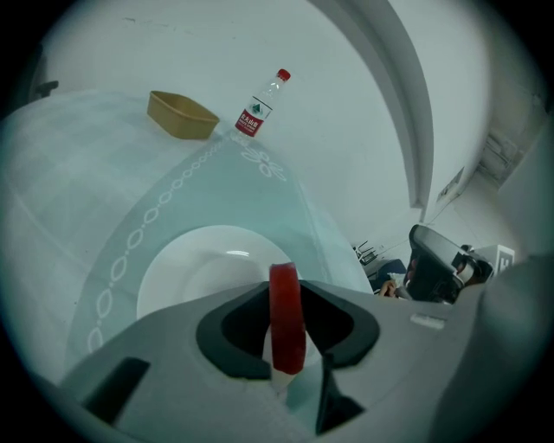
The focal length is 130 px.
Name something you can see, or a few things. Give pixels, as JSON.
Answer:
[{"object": "white plate", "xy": [195, 270]}]

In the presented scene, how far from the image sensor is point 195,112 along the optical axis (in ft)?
0.752

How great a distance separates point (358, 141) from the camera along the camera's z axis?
581mm

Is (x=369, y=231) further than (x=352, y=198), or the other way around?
(x=369, y=231)

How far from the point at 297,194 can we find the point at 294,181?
81 millimetres

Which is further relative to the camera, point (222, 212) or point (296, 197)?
point (296, 197)

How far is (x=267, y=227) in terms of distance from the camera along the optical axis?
0.656 ft

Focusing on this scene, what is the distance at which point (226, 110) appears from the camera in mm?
389

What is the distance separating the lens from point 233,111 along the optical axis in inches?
15.64

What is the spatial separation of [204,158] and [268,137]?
40.8 cm

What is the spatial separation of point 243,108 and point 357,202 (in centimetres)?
100.6

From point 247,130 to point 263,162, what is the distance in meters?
0.097

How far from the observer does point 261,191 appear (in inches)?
9.81

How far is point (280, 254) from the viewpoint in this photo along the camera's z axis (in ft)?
0.524

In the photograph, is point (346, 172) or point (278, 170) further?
point (346, 172)

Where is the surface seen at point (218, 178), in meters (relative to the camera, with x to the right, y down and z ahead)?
(-0.096, -0.066, 0.191)

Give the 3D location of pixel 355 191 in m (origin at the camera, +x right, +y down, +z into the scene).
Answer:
(0.561, -0.210, 0.872)

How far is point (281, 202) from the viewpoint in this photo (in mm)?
275
